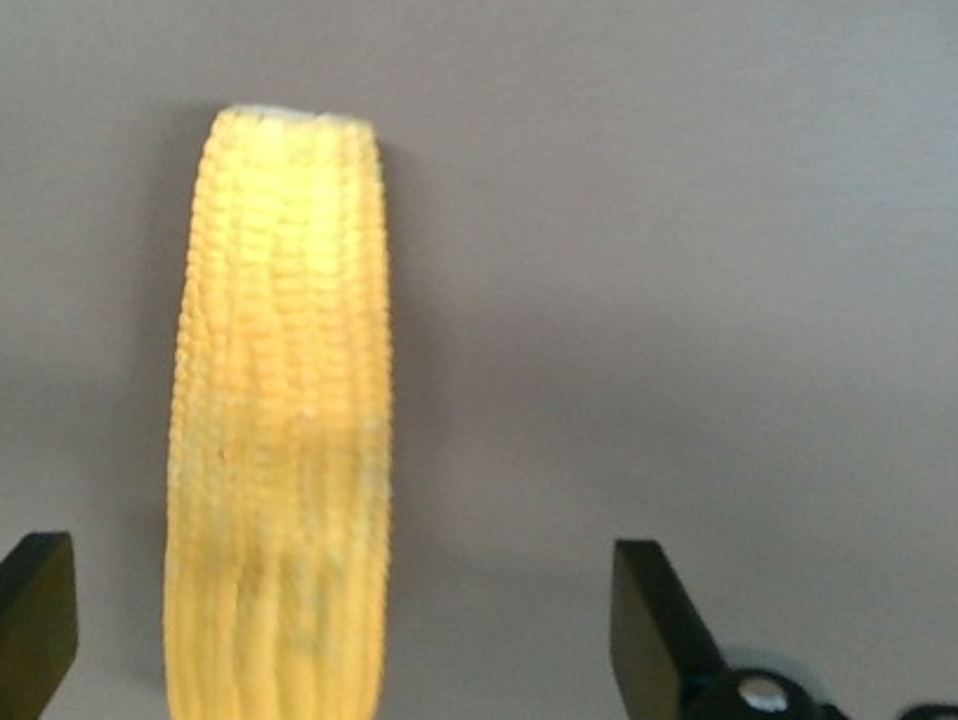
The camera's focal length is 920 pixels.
Do you know how far the fingertips are from the cob at (279, 461) (centimetres)? Digits only.
3.1
